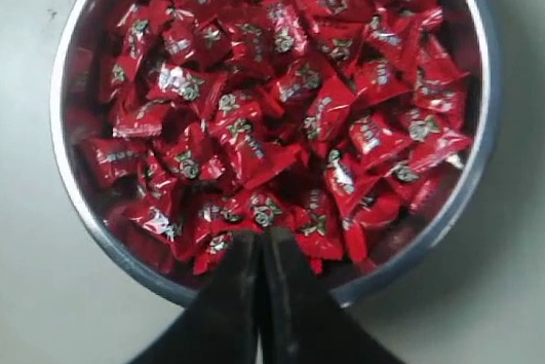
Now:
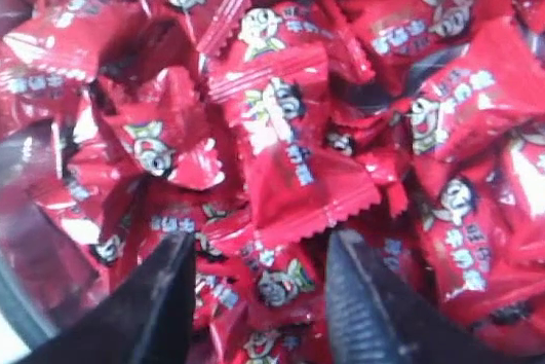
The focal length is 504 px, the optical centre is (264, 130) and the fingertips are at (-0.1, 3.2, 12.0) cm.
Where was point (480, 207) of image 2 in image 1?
[344, 157]
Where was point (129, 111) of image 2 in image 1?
[174, 150]
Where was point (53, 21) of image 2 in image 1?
[134, 117]
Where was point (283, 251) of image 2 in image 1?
[260, 194]
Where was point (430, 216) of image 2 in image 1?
[325, 169]
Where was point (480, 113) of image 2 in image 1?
[329, 113]
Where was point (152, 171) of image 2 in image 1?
[190, 176]
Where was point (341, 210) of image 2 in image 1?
[280, 167]
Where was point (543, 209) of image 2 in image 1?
[367, 147]
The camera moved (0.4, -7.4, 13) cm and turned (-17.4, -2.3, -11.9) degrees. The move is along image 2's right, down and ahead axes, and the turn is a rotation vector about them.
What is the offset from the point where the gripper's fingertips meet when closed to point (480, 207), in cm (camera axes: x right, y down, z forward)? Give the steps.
Same point in image 1: (344, 157)
Lens distortion: small
Without the rotation = (344, 157) rotated by (17.4, 2.3, 11.9) degrees = (376, 21)
Disparity in y = 21 - 207 = -186 px
Pixels from centre = 21 - 130 = -109 px
Depth = (focal length * move down - pixels from centre * move ahead) / disparity = (504 * (-7.4) - (-109) * 13) / (-186) = (-3729.6 - (-1417)) / (-186) = -2312.6 / (-186) = 12.4 cm
Right of the camera = (x - centre x) * depth / focal length = (480 - 264) * 12.4 / 504 = 5.3 cm
Down from the camera = (y - centre y) * depth / focal length = (207 - 130) * 12.4 / 504 = 1.9 cm
Offset = (right, down, depth) - fingertips = (5.3, 1.9, 12.4) - (-0.1, 3.2, 12.0) = (5.4, -1.3, 0.4) cm
Between the fingers? no
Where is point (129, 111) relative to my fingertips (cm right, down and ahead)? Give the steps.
Same point in image 1: (174, 150)
Lens distortion: small
Without the rotation = (174, 150) rotated by (17.4, 2.3, 11.9) degrees = (206, -23)
Disparity in y = -23 - 111 = -134 px
Pixels from centre = -23 - 130 = -153 px
Depth = (focal length * move down - pixels from centre * move ahead) / disparity = (504 * (-7.4) - (-153) * 13) / (-134) = (-3729.6 - (-1989)) / (-134) = -1740.6 / (-134) = 13.0 cm
Right of the camera = (x - centre x) * depth / focal length = (129 - 264) * 13.0 / 504 = -3.5 cm
Down from the camera = (y - centre y) * depth / focal length = (111 - 130) * 13.0 / 504 = -0.5 cm
Offset = (right, down, depth) - fingertips = (-3.5, -0.5, 13.0) - (-0.1, 3.2, 12.0) = (-3.4, -3.7, 1.0) cm
Between the fingers? no
